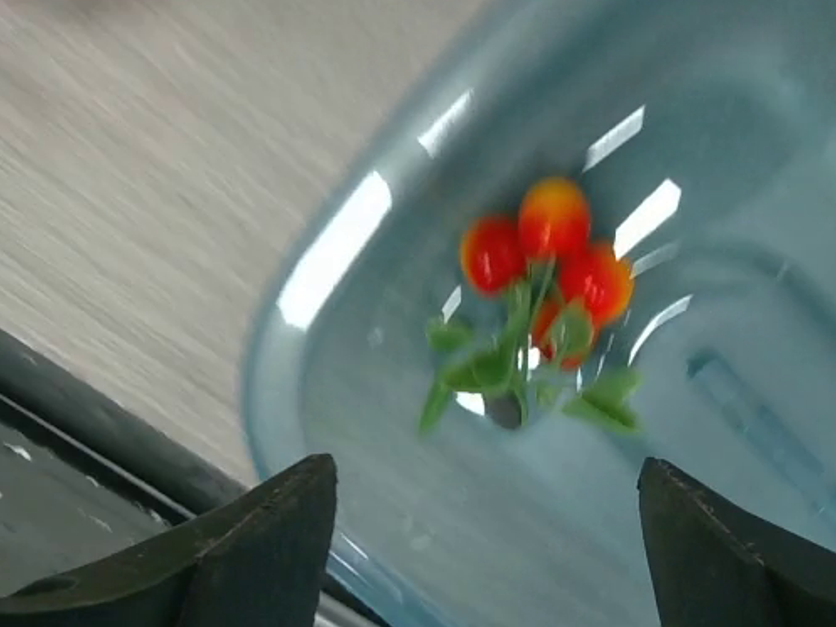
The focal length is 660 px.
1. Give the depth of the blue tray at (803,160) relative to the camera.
Estimated at 8.9 inches.
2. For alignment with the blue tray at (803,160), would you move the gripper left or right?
Right, no doubt.
